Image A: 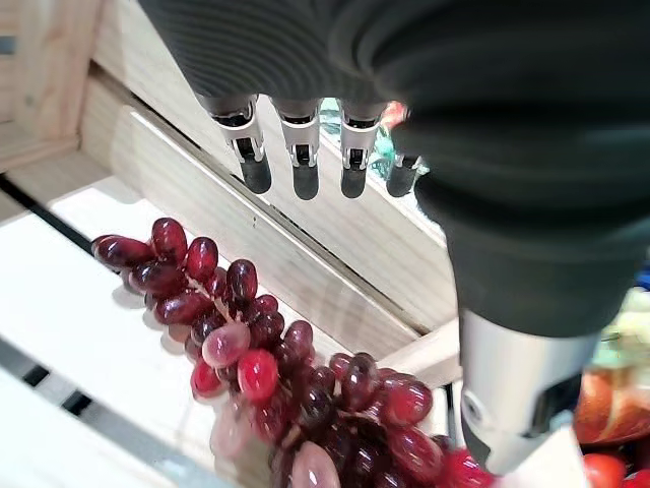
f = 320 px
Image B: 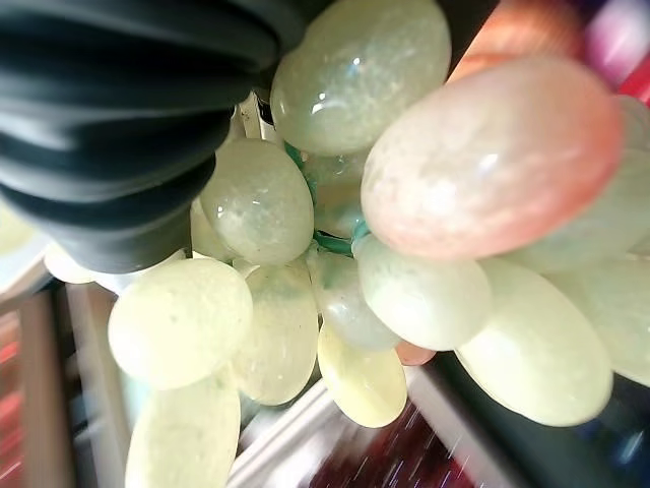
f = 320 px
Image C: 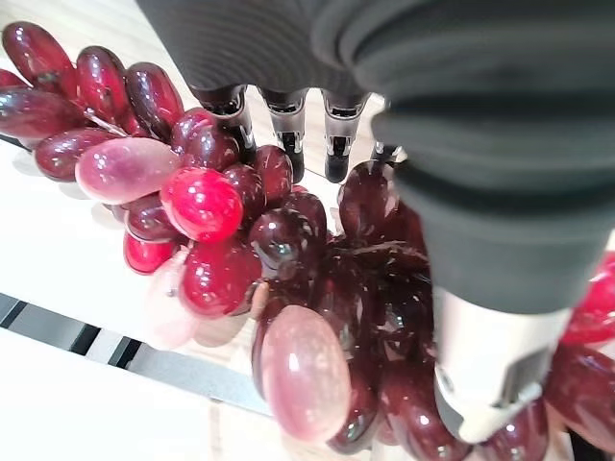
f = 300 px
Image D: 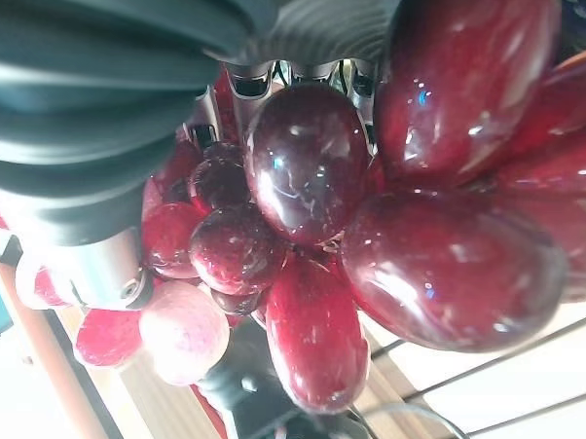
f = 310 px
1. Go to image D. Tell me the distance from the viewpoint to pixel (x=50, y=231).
Depth: 2.6 inches.
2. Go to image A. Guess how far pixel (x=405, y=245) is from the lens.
Looks like 9.1 inches.
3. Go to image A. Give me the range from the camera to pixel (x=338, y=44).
Roughly 2.1 inches from the viewpoint.
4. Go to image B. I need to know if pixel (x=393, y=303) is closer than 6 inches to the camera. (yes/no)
Yes.
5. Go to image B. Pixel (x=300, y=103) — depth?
2.7 inches.
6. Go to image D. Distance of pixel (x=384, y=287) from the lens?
3.0 inches.
